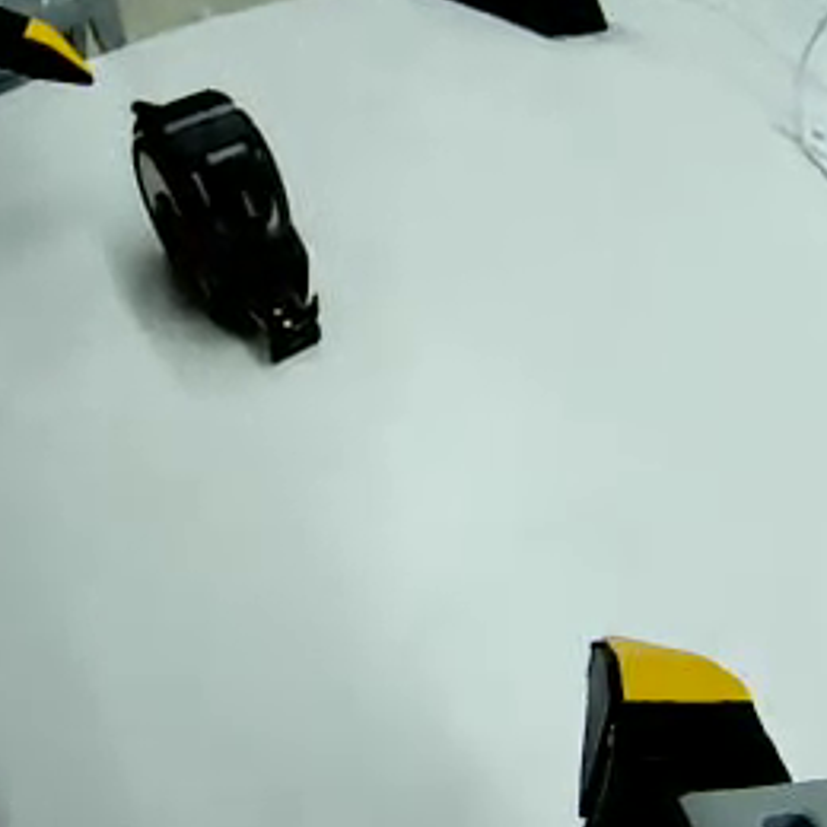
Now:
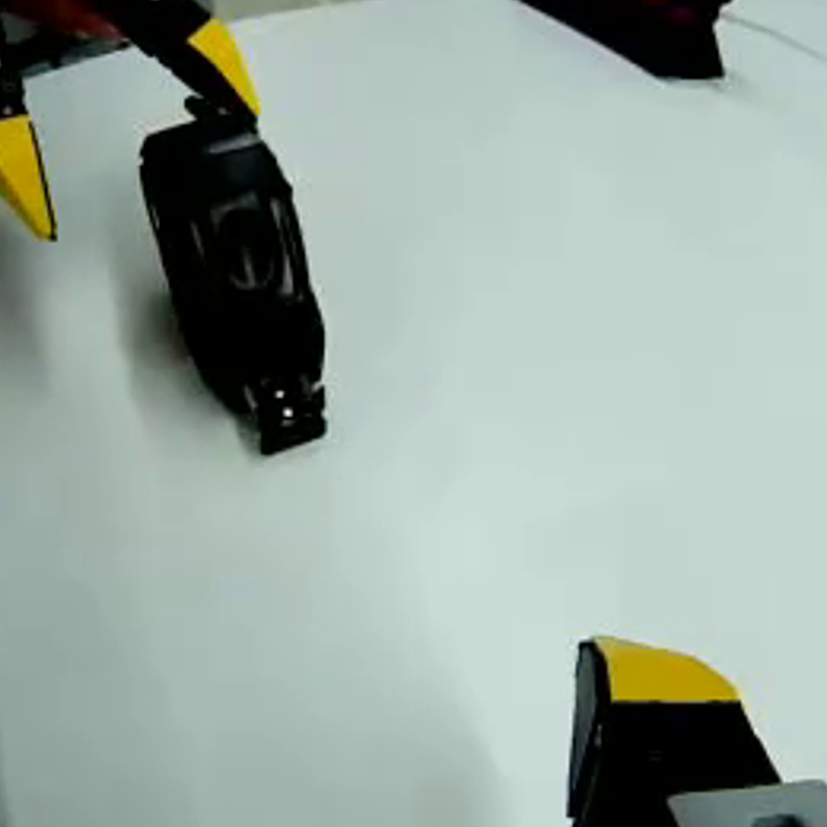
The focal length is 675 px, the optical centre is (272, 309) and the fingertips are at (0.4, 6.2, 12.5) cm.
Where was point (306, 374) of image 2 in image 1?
[297, 292]
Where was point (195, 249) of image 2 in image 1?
[198, 195]
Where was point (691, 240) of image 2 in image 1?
[595, 162]
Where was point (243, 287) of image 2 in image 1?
[231, 229]
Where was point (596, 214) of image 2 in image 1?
[509, 153]
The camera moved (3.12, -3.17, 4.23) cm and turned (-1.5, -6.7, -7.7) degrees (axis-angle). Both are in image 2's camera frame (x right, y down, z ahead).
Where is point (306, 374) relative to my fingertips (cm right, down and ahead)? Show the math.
In image 1: (297, 292)
Lens distortion: small
With the camera's turn undone = (297, 292) rotated by (1.5, 6.7, 7.7) degrees = (380, 283)
Shift in y = 283 − 374 = -91 px
Pixels from centre = 283 − 309 = -26 px
Depth = (focal length × move down − pixels from centre × move ahead) ÷ shift = (675 × (-3.17) − (-26) × 4.23) ÷ (-91) = (-2139.75 − (-109.98)) ÷ (-91) = -2029.77 ÷ (-91) = 22.3 cm
Right of the camera = (x − centre x) × depth ÷ focal length = (306 − 272) × 22.3 ÷ 675 = 1.1 cm
Down from the camera = (y − centre y) × depth ÷ focal length = (374 − 309) × 22.3 ÷ 675 = 2.1 cm
From the fingertips = (right, down, depth) − fingertips = (1.1, 2.1, 22.3) − (0.4, 6.2, 12.5) = (0.7, -4.1, 9.8) cm
Between the fingers? no
